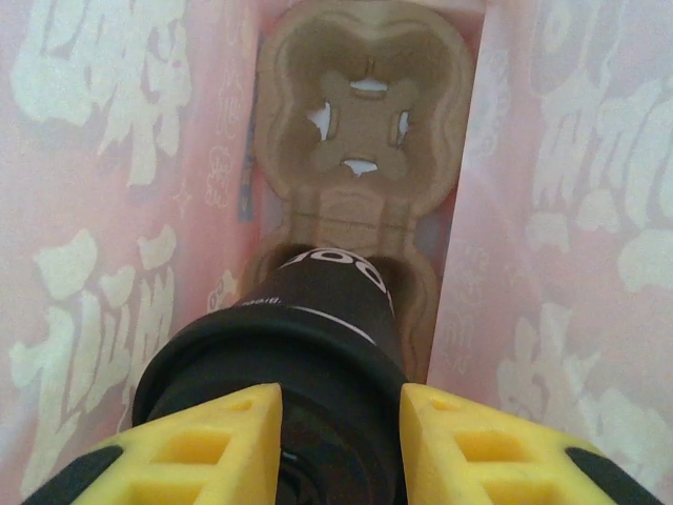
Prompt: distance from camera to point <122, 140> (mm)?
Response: 112 millimetres

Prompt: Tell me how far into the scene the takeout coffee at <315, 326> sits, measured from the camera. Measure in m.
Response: 0.104 metres

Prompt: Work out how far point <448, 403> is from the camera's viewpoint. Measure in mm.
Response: 80 millimetres

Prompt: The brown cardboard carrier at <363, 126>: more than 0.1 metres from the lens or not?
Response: yes

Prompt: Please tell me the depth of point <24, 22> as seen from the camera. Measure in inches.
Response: 3.1 inches

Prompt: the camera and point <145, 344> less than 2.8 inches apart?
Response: no

